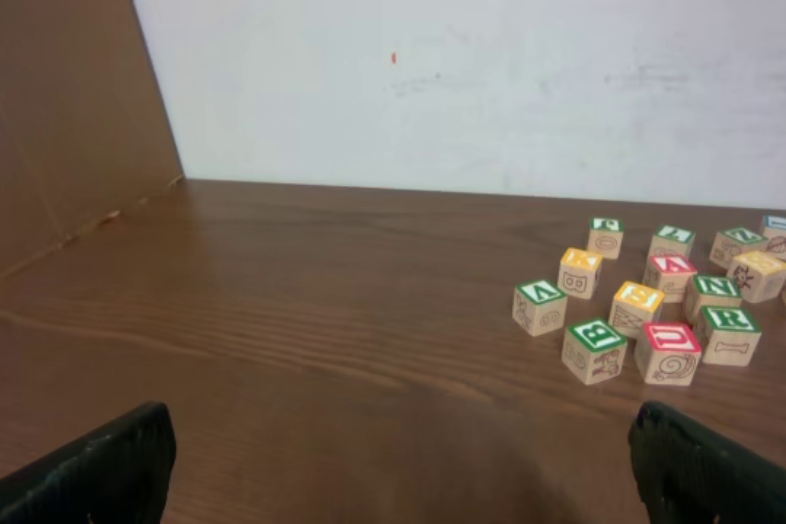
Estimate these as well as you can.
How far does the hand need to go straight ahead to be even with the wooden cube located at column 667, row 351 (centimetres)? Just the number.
18.0
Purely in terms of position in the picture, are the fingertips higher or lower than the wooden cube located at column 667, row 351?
lower
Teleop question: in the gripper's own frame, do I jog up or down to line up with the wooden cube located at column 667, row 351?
down
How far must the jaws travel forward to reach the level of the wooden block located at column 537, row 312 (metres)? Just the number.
0.236
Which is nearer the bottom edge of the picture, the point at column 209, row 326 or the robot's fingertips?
the robot's fingertips
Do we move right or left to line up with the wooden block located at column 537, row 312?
right
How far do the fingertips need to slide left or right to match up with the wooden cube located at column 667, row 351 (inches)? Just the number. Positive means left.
-6.9
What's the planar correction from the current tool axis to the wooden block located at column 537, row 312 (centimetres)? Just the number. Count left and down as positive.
(-10.6, 12.0)
